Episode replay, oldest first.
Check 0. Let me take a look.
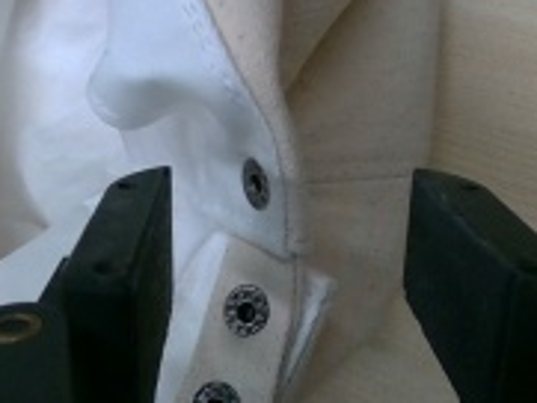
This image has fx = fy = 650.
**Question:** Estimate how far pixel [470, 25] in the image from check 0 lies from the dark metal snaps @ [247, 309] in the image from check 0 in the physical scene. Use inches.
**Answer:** ~4.3 in

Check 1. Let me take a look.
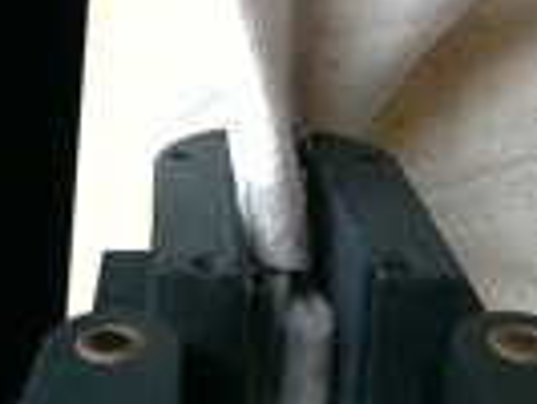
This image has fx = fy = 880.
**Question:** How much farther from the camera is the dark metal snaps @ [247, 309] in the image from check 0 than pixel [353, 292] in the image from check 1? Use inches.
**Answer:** 0.9 in

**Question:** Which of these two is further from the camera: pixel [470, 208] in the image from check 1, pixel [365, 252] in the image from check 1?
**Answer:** pixel [470, 208] in the image from check 1

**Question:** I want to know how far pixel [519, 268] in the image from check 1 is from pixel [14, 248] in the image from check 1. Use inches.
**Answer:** ~47.9 in

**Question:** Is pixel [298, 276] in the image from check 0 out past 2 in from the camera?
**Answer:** yes

